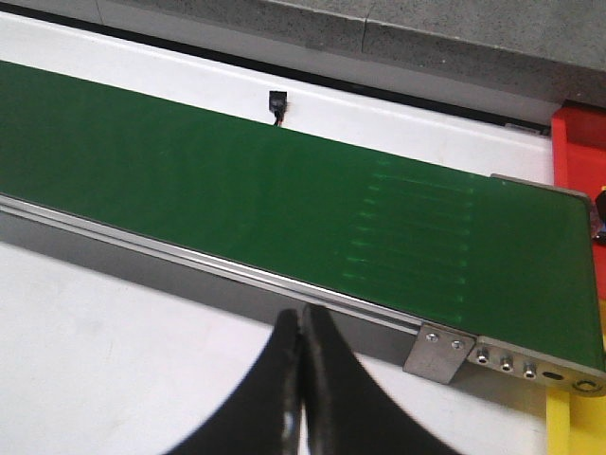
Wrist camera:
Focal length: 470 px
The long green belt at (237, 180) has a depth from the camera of 37 centimeters.
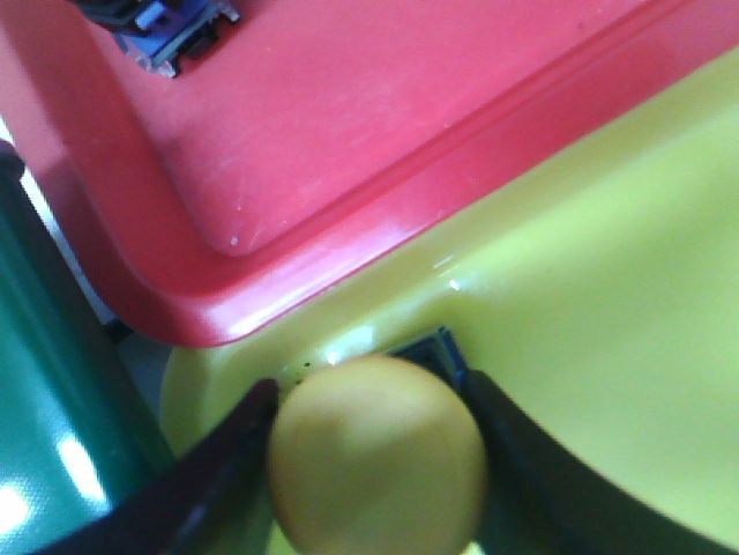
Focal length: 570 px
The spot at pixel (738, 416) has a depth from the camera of 16 centimeters.
